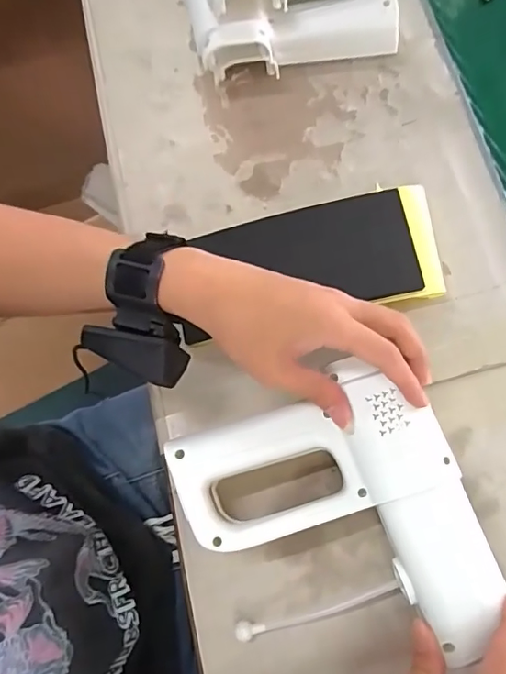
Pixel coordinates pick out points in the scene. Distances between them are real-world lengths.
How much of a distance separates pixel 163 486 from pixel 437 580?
32.4 cm

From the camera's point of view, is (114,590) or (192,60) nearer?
(114,590)

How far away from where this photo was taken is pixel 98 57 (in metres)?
0.547

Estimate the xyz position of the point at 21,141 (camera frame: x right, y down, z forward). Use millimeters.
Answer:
(-523, -447, 1307)

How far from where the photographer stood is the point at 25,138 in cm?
130.3

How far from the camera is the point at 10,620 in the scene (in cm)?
31.5

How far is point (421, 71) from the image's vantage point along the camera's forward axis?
0.504 meters

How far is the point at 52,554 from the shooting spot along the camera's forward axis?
37.4 centimetres

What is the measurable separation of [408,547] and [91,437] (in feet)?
1.213

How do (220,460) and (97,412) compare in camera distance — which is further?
(97,412)

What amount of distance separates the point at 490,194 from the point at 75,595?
1.545 feet

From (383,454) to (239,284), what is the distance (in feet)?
0.477

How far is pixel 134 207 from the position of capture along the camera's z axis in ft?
1.583

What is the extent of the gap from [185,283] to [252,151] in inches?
8.76

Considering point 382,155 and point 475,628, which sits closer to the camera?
point 475,628

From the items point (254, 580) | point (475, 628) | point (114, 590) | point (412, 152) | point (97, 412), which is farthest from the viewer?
point (97, 412)

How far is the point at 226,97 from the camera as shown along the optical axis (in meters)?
0.525

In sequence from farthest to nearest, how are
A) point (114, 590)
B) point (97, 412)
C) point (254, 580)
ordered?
1. point (97, 412)
2. point (114, 590)
3. point (254, 580)

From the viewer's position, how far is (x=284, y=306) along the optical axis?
31.4cm

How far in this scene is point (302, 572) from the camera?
0.373 metres

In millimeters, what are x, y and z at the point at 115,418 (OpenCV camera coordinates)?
(-147, 93, 587)

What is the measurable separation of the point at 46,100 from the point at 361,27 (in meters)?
0.967

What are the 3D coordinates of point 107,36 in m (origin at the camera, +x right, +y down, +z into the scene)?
(-0.138, -0.295, 0.554)
